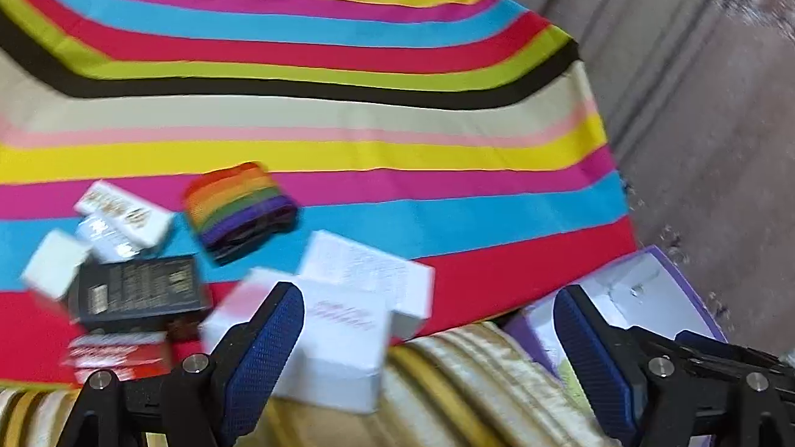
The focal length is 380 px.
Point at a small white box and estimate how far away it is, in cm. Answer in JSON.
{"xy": [330, 259], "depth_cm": 22.6}
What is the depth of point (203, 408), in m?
0.054
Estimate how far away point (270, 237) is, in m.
0.261
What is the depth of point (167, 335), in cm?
15.3
